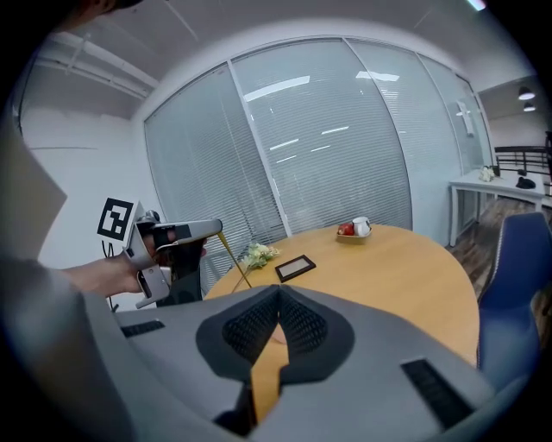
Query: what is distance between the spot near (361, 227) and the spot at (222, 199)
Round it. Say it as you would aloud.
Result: Ninety-four centimetres.
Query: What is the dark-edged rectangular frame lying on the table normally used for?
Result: Displaying a picture or photo
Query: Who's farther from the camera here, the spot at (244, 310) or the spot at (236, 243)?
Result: The spot at (236, 243).
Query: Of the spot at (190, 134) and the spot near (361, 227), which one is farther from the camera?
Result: The spot at (190, 134).
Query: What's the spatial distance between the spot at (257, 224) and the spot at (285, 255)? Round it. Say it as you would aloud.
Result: Forty centimetres.
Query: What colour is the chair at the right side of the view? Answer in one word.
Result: Blue
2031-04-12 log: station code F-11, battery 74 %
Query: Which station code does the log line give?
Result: F-11
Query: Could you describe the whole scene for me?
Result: A round wooden table stands in front of large glass panels with blinds, with some flowers, a dark-edged frame and a small container of items on it. A gripper's dark jaws are in the foreground, and on the left a hand holds another device with a black-and-white square marker. A chair and a white table can be seen on the right.
